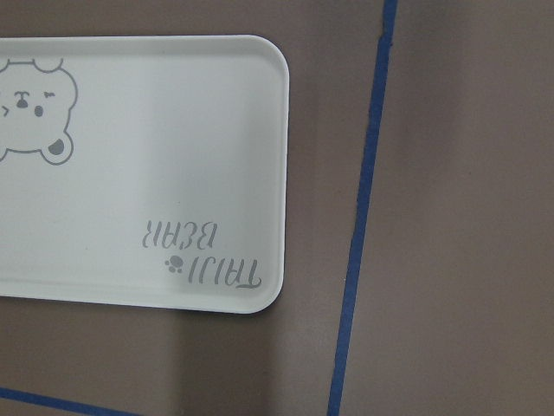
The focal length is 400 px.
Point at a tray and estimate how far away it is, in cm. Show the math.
Position in the image: (143, 145)
Edge pixels: (144, 37), (144, 305)
Apparent size = 305 - 37 = 268 px
Actual size ≈ 22.7 cm
Depth = focal length · actual size / apparent size = 400 · 22.7 / 268 = 33.9 cm
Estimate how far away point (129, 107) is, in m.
0.341
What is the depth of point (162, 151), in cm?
34.1
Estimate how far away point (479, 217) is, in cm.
32.0
